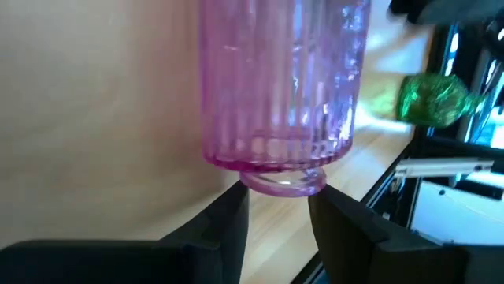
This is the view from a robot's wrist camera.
<question>Is the green vase @ column 435, row 99 beyond where the jaws end up after a 90 millimetres advance along their pointing direction? Write 1 for yes and 0 for no.</question>
<answer>1</answer>
<question>How far would my fingertips travel in a straight line to get to the ribbed pink vase @ column 284, row 109 (mm)?</question>
<answer>37 millimetres</answer>
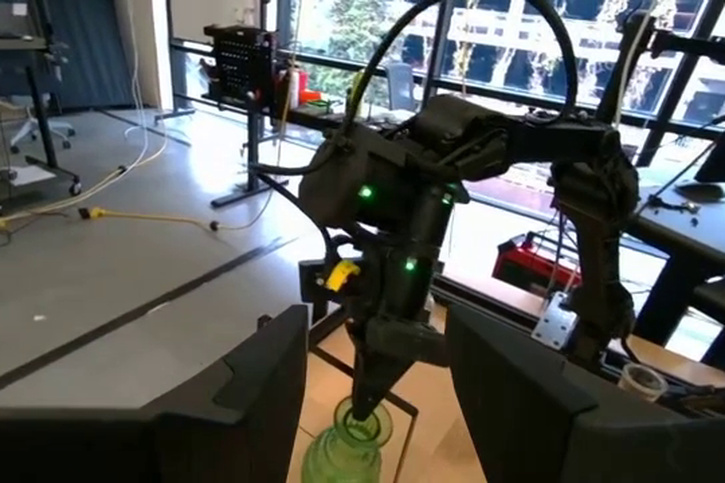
<question>Is the green vase beyond where the jaws end up after a 300 millimetres advance along their pointing direction? Write 1 for yes and 0 for no.</question>
<answer>0</answer>
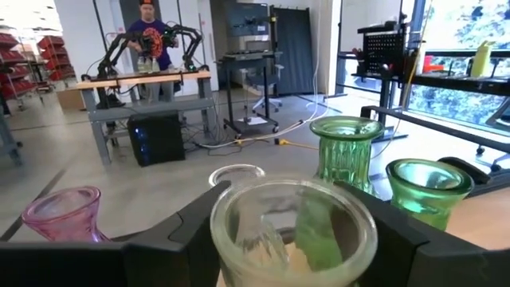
<question>Is the pink vase @ column 59, row 215 beyond where the jaws end up after a 13 millimetres advance along their pointing direction? Write 1 for yes and 0 for no.</question>
<answer>1</answer>
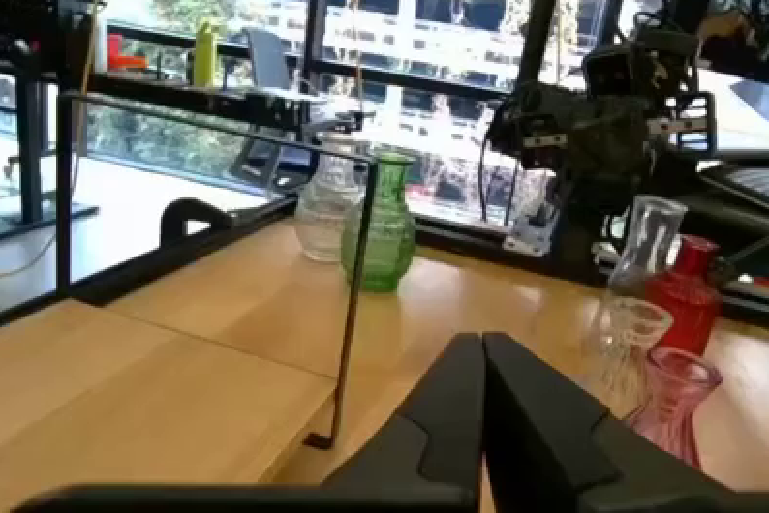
<question>Is the pink vase @ column 680, row 376 beyond where the jaws end up after a 100 millimetres advance along their pointing direction? Write 1 for yes and 0 for no.</question>
<answer>1</answer>
